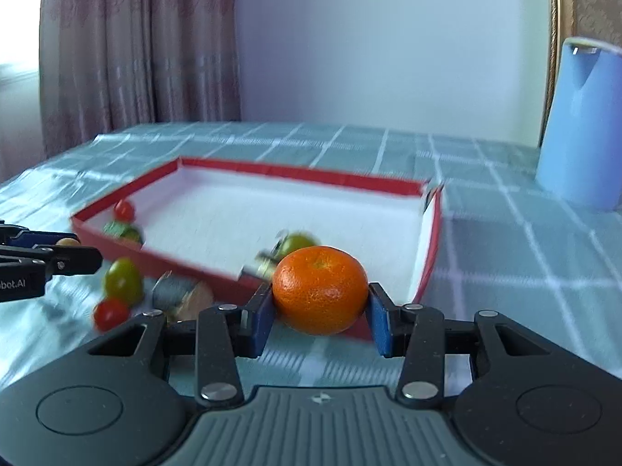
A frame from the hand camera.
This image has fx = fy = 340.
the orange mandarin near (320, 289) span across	1.5 inches
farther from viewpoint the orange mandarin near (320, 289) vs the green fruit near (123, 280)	the green fruit
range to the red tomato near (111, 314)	7.3 inches
